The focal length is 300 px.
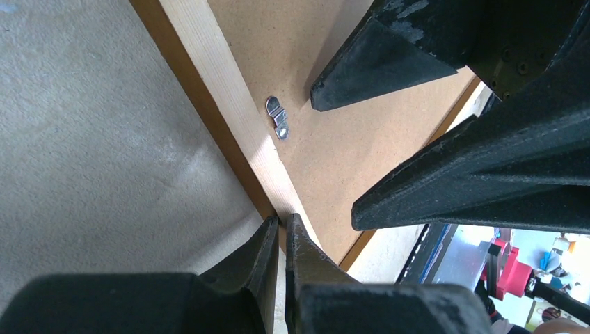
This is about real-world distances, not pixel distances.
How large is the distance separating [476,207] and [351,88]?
74 mm

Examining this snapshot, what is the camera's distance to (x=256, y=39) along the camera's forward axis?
0.121 meters

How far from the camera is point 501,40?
0.120 metres

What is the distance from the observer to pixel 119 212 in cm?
10.8

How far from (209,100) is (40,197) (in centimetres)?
6.0

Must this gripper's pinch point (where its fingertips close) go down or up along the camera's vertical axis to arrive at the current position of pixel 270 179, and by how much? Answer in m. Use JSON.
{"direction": "up", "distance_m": 0.021}

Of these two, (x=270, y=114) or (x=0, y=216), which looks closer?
(x=0, y=216)

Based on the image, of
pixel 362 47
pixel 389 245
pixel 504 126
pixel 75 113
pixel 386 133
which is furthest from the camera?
pixel 389 245

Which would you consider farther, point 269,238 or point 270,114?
point 270,114

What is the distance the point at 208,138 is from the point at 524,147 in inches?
4.25

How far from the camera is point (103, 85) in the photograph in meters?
0.094

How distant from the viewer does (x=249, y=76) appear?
0.406ft

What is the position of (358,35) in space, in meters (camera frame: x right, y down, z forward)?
(0.024, -0.055, 0.121)

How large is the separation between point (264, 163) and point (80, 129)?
64 millimetres

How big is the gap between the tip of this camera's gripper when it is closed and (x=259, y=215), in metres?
0.018

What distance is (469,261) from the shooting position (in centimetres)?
63.6

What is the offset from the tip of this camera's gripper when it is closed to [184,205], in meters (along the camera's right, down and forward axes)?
(-0.041, -0.010, -0.022)

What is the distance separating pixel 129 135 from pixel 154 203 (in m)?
0.029

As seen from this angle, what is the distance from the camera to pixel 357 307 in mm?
31

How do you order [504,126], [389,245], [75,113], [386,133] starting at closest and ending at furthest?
[504,126] < [75,113] < [386,133] < [389,245]

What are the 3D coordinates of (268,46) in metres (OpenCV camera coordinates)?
(-0.013, -0.052, 0.126)

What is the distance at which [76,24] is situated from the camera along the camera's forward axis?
86 millimetres

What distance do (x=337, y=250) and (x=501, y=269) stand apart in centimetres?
99.8

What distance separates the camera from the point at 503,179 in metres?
0.082

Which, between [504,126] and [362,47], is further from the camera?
[362,47]

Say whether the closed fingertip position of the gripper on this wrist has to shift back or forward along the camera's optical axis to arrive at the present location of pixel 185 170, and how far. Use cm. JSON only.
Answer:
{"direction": "back", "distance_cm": 2.6}

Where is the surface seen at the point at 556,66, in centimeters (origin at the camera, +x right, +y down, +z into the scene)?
(5.6, -2.2, 6.4)
